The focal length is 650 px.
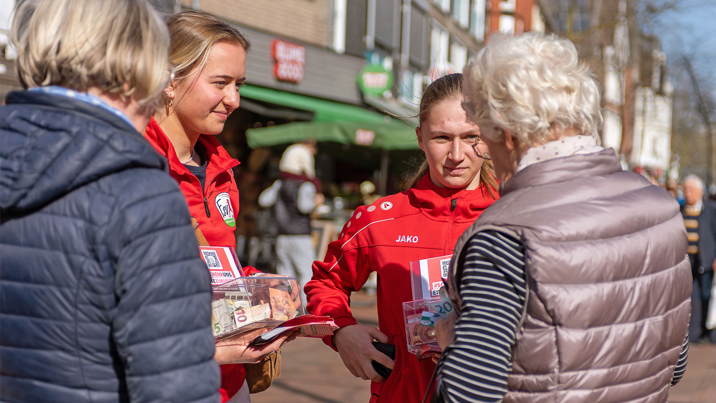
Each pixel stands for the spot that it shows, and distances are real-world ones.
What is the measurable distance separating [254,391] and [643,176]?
1512mm

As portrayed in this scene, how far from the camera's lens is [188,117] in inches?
86.3

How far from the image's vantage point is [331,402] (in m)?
4.97

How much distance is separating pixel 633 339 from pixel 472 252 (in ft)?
1.42

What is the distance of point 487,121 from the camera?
5.24ft

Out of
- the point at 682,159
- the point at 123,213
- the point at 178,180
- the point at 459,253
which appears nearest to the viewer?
the point at 123,213

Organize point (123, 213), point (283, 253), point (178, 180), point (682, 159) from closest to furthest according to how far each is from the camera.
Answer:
1. point (123, 213)
2. point (178, 180)
3. point (283, 253)
4. point (682, 159)

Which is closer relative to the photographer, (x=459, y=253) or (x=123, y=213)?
(x=123, y=213)

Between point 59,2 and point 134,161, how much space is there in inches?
13.9

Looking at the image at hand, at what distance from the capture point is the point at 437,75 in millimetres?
2766

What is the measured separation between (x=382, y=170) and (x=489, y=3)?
21226mm

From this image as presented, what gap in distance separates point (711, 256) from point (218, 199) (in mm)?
8347

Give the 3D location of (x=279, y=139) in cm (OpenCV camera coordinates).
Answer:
(-132, -103, 1084)

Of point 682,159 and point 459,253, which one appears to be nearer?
point 459,253

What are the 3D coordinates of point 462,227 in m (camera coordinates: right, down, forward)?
(0.36, 0.09, 2.24)

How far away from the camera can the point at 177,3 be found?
366 centimetres

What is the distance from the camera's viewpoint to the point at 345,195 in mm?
11867

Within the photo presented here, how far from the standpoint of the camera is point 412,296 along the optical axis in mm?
2156

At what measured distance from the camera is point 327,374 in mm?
5750

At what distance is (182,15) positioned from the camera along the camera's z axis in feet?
7.24

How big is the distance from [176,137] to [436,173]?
0.91 meters

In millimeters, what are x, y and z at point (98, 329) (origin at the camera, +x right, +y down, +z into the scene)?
(-494, 244, 1239)

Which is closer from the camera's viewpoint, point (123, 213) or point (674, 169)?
point (123, 213)
